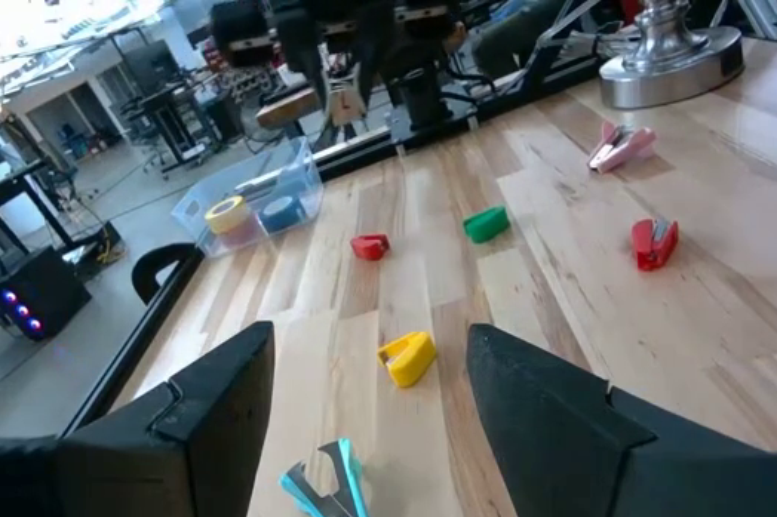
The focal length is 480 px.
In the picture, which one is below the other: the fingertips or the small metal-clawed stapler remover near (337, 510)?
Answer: the small metal-clawed stapler remover near (337, 510)
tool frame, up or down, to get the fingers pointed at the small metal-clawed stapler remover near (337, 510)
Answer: down
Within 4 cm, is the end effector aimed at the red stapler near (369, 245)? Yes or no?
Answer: no
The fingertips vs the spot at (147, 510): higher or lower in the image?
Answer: higher
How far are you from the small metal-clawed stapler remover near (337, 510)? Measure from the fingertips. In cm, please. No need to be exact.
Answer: 18 cm
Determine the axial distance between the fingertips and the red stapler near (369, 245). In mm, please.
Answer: 366 mm
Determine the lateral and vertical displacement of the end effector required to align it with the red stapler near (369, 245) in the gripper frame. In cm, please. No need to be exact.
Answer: 3 cm right, then 9 cm down
